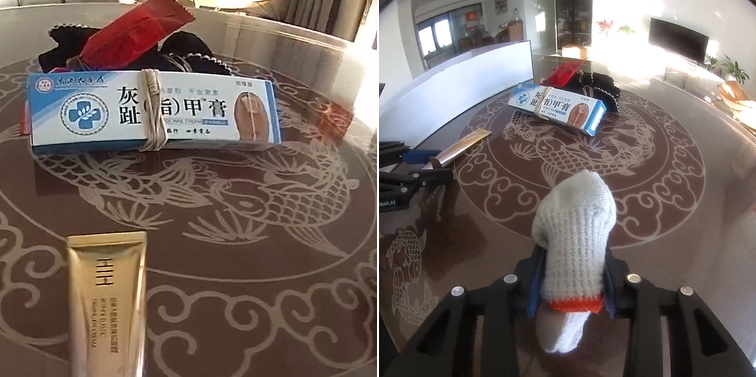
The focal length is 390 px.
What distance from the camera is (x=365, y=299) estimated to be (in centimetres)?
17.4

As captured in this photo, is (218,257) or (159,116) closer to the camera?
(218,257)

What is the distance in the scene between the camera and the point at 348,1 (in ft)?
7.057

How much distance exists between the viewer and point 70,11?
45.8 centimetres

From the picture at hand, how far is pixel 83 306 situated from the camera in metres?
0.116

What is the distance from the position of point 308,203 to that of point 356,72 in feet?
1.132

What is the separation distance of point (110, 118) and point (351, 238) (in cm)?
14.2

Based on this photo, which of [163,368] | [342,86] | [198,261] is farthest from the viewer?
[342,86]

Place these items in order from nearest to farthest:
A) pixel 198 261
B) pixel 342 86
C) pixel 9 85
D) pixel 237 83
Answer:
pixel 198 261
pixel 237 83
pixel 9 85
pixel 342 86

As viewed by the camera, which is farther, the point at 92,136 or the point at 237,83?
the point at 237,83

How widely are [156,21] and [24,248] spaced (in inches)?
5.63

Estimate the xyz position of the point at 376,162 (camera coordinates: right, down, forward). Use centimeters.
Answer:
(14.8, -2.9, 28.7)

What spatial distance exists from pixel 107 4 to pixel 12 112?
1.087ft

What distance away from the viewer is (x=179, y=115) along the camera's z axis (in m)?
0.209

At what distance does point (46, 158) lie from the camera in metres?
0.204

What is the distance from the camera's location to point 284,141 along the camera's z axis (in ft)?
0.880

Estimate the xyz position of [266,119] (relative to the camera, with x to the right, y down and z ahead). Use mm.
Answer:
(46, -42, 229)

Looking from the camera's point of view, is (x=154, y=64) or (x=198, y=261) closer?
(x=198, y=261)

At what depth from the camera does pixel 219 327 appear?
5.69 inches

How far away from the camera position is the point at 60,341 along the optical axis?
0.413 feet

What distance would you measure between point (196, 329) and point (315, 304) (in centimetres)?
5.9

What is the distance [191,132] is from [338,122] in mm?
174

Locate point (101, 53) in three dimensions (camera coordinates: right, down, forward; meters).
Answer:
(-0.045, -0.080, 0.216)
